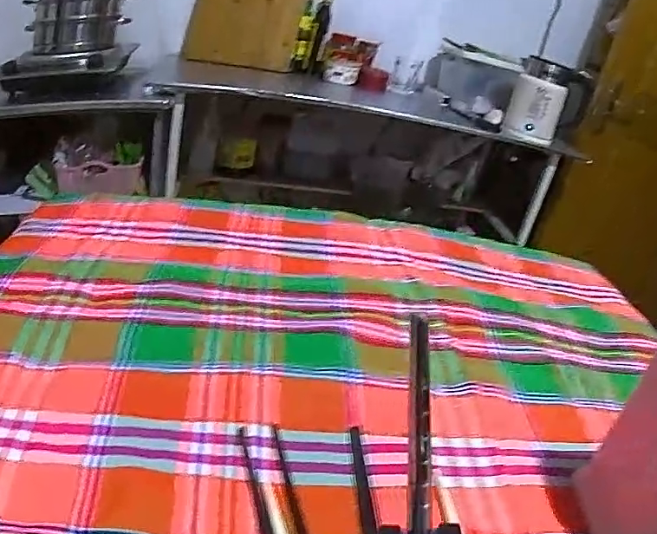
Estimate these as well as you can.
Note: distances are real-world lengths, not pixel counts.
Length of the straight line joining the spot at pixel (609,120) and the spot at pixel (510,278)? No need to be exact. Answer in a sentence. The actual distance between the spot at pixel (609,120) and the spot at pixel (510,278) is close to 4 ft.
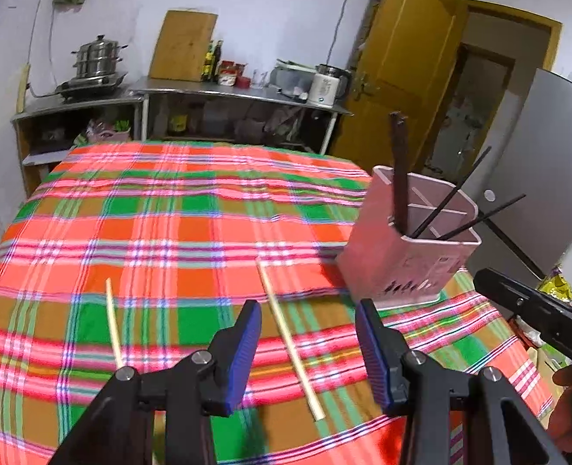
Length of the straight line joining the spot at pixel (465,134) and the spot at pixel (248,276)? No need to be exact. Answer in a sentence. The actual distance between the spot at pixel (465,134) and the spot at pixel (248,276) is close to 14 ft.
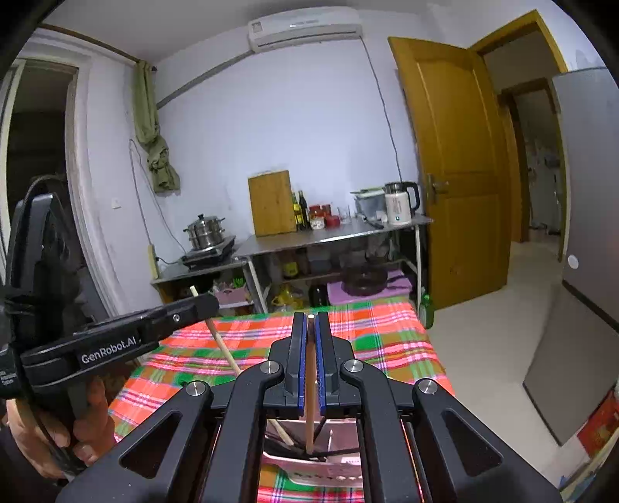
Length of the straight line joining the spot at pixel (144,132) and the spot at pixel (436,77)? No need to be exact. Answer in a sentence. The actual distance between the spot at pixel (144,132) and the spot at pixel (436,77) is close to 7 ft.
